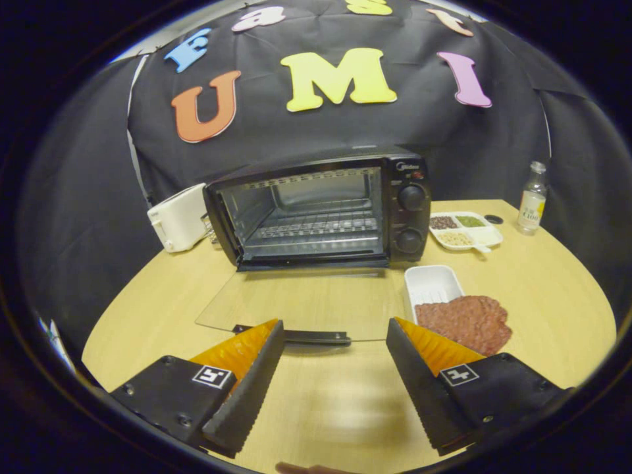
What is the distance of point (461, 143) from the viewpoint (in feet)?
1.671

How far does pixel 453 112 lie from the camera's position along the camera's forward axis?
456 mm

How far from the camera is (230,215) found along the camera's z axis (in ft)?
1.115

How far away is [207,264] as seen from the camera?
45.3 centimetres

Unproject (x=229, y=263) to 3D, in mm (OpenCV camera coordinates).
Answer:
(-197, 66, 448)

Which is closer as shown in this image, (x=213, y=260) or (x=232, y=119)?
(x=213, y=260)

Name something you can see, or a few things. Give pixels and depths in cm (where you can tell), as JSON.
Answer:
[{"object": "reddish food", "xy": [466, 321]}, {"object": "toaster oven", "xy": [321, 207], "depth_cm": 49.8}, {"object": "wooden tabletop", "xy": [567, 276]}, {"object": "white tray", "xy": [432, 284], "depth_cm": 25.7}]

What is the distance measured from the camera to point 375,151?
0.994ft

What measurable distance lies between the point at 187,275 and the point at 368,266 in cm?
40.0

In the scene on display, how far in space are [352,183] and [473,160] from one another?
1.570 feet

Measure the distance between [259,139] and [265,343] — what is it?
0.675 meters

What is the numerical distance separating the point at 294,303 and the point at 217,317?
0.132 m

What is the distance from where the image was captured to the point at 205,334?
25.9 cm

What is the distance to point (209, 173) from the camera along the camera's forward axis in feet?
2.190

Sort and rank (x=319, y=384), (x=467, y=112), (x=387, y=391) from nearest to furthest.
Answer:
(x=387, y=391) → (x=319, y=384) → (x=467, y=112)

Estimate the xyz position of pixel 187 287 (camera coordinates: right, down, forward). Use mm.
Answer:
(-277, 120, 380)

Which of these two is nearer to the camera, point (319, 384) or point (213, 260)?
point (319, 384)

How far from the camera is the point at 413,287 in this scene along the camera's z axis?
10.37 inches
